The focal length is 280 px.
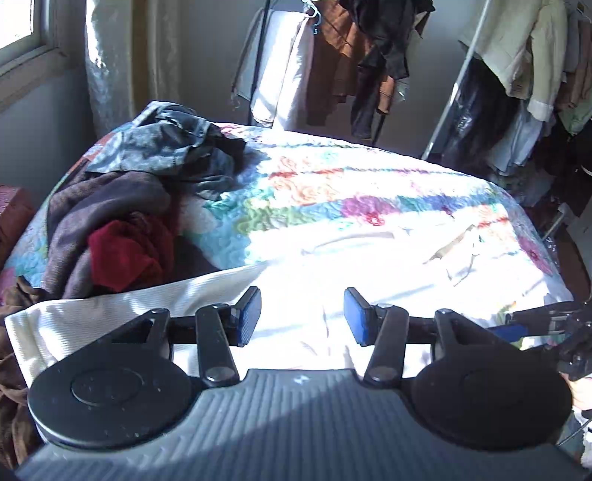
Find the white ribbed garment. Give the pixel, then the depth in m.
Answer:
(304,289), 0.438 m

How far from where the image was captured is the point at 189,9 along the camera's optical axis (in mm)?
770

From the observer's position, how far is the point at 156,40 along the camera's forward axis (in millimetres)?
737

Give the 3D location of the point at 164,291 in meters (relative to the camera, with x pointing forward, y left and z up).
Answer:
(0.336, 0.174, -0.069)

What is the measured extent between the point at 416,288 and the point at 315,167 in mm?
372

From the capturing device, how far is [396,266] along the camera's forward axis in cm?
49.3

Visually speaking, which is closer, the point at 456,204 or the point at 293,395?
the point at 293,395

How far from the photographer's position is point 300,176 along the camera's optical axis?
0.627 metres

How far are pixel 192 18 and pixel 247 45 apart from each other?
0.927 feet

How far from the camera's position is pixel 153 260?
33.1 centimetres

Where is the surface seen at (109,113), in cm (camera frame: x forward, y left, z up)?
(75.2, 67.3, 44.4)

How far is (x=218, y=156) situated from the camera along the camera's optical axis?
56.0 centimetres

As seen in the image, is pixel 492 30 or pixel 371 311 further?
pixel 492 30

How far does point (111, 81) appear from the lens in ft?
2.231

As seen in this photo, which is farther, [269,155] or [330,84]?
[330,84]

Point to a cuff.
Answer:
(21, 326)

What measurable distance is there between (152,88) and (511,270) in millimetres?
1329

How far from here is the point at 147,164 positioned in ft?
1.444

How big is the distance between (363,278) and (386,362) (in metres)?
0.411
